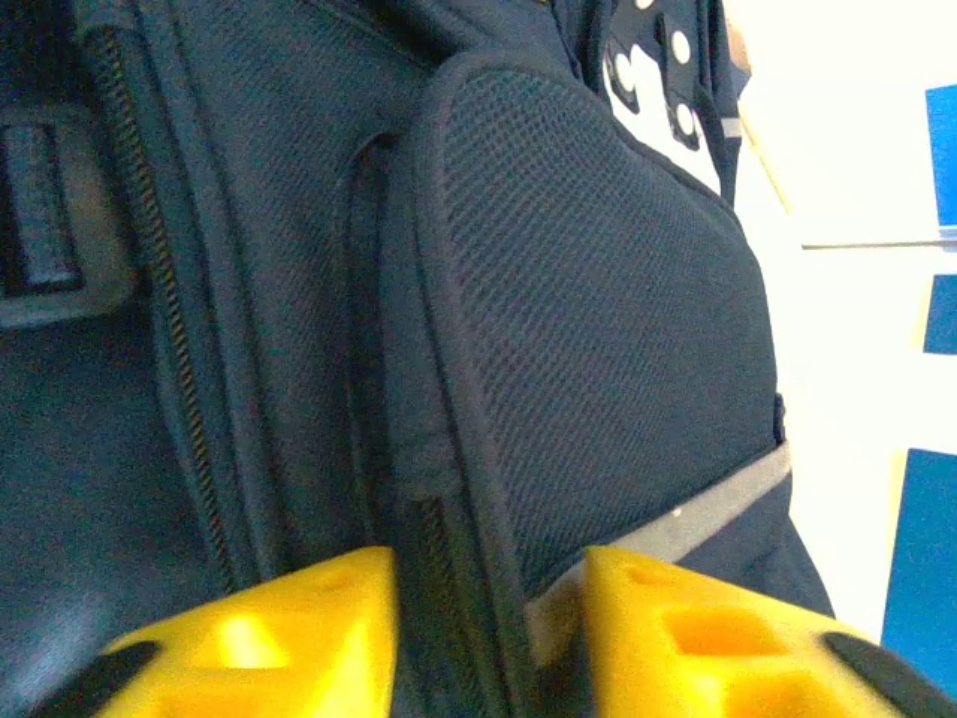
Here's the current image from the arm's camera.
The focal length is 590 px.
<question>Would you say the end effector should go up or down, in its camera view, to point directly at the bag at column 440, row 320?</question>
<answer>Up.</answer>
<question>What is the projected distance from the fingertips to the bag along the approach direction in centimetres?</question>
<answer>1.0 cm.</answer>
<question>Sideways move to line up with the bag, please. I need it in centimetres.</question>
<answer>Left: 0.7 cm.</answer>
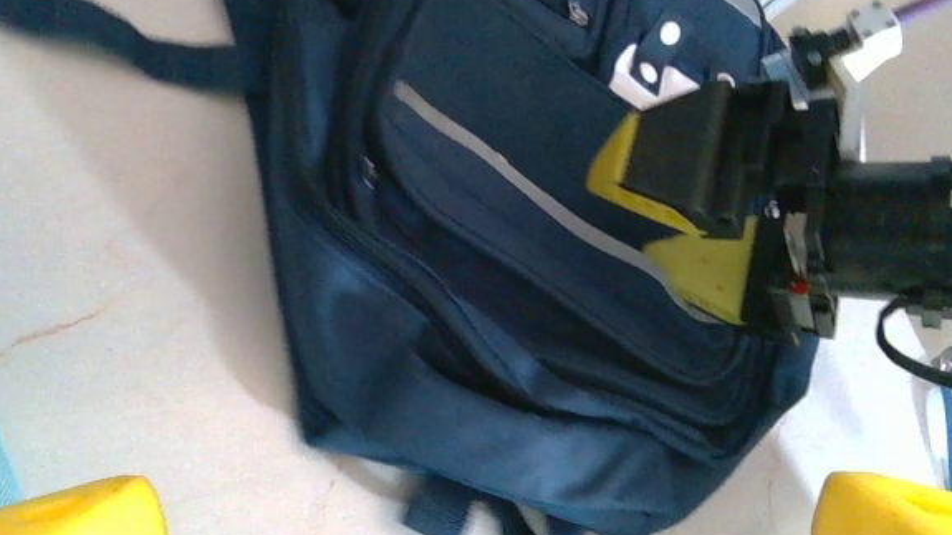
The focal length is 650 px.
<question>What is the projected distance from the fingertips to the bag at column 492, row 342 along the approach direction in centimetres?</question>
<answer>14.3 cm.</answer>
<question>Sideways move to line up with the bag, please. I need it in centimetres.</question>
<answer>Right: 0.4 cm.</answer>
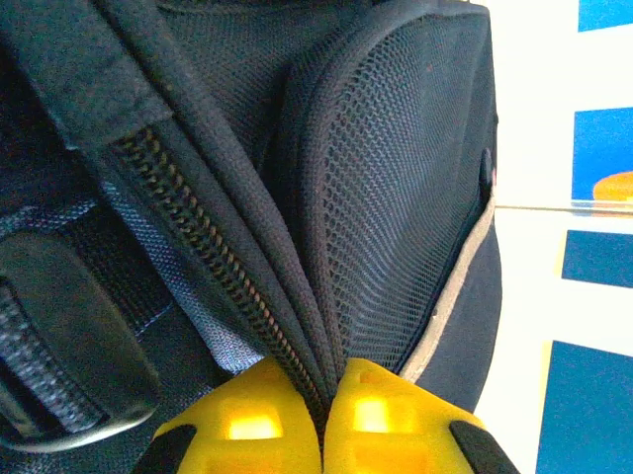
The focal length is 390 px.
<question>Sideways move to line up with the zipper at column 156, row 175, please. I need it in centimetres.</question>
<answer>Left: 2.5 cm.</answer>
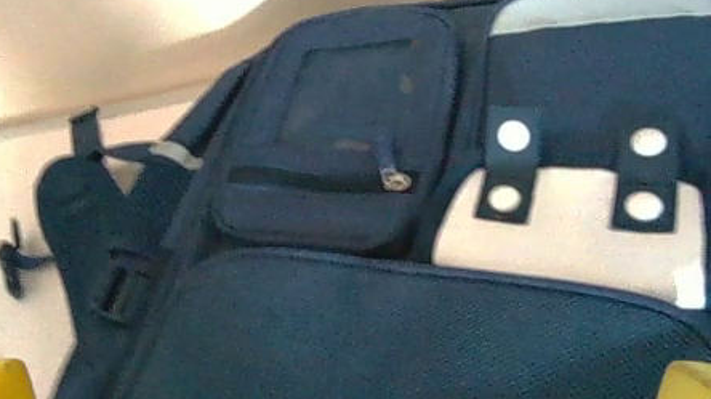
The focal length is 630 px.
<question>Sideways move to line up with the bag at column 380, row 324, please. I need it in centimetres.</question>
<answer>Right: 1.6 cm.</answer>
